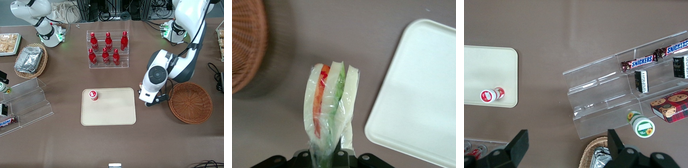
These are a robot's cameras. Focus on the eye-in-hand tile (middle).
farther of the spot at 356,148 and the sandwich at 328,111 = spot at 356,148
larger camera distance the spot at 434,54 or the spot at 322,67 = spot at 434,54
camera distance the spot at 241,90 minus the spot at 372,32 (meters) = 0.070
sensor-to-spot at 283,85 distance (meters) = 0.346
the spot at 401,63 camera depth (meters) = 0.298
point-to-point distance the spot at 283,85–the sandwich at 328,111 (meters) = 0.251
